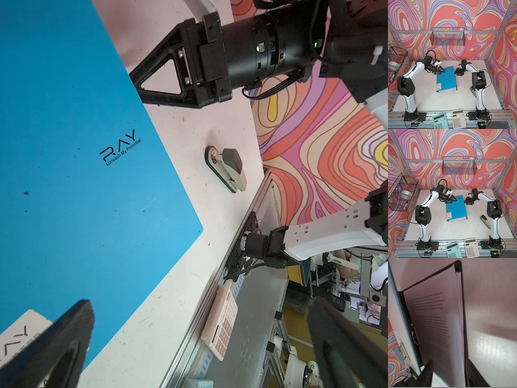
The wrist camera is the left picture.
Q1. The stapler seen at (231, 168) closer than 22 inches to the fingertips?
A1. yes

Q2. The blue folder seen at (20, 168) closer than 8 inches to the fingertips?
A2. yes

